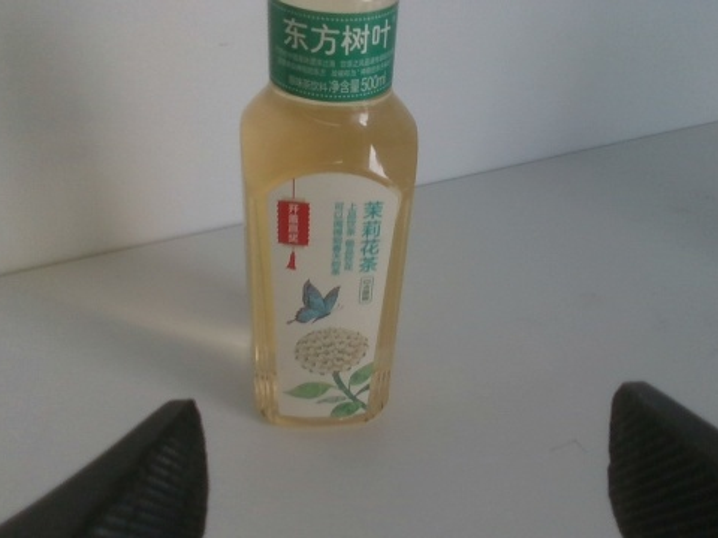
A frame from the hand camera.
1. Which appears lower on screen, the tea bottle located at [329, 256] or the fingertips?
the fingertips
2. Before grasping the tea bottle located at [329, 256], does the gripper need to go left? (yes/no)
yes
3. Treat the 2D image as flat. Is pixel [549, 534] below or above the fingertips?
below
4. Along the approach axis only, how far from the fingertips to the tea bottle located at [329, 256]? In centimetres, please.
11.5 centimeters
